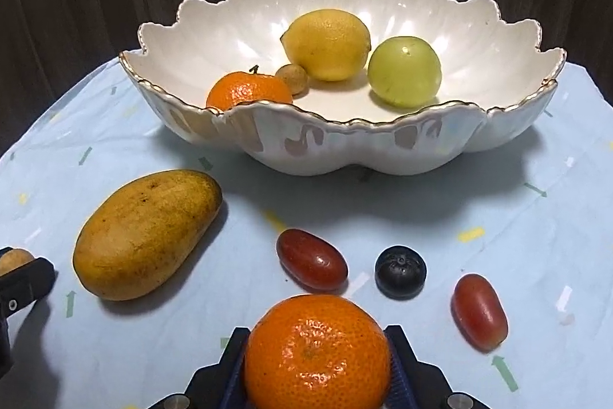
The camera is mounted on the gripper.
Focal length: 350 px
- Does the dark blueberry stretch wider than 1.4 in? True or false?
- false
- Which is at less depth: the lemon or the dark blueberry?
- The dark blueberry.
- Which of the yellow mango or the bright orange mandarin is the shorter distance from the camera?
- The bright orange mandarin is closest.
